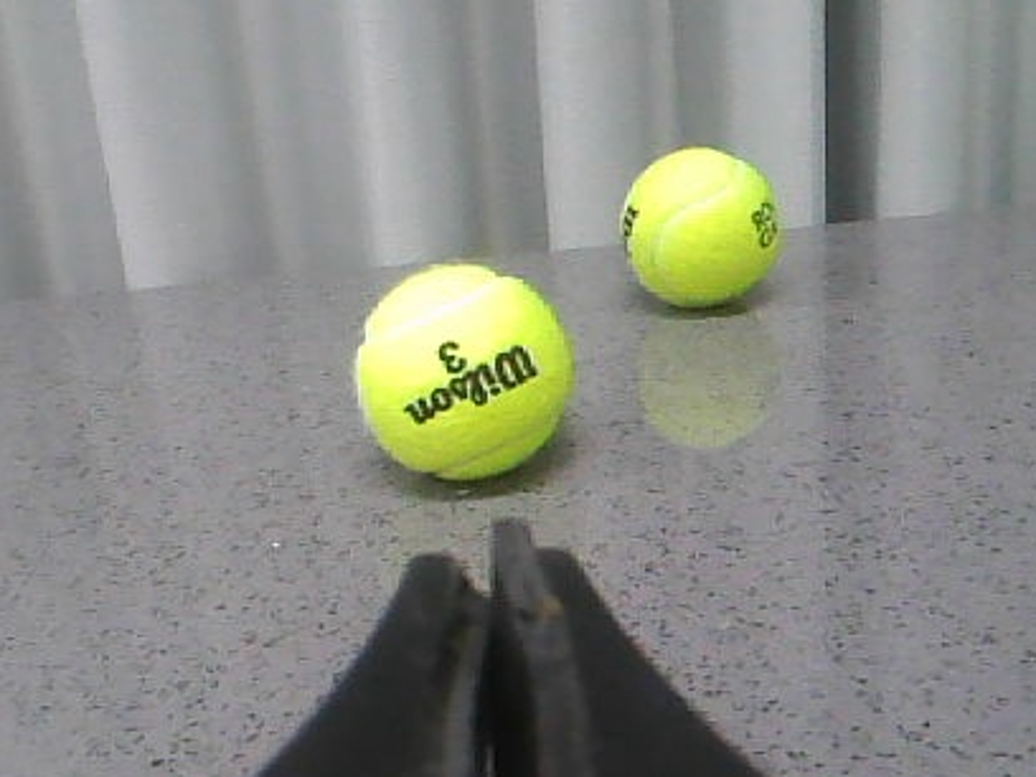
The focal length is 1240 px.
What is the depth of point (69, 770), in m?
0.276
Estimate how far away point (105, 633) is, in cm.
33.1
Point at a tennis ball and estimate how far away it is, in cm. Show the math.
Pixel: (463, 369)
Edge pixels: (356, 371), (572, 371)
Size in the image = 572 - 356 = 216 px
Actual size ≈ 6.7 cm
Distance = focal length × actual size / size in the image = 1240 × 6.7 / 216 = 38.5 cm
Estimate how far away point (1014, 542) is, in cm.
32.9
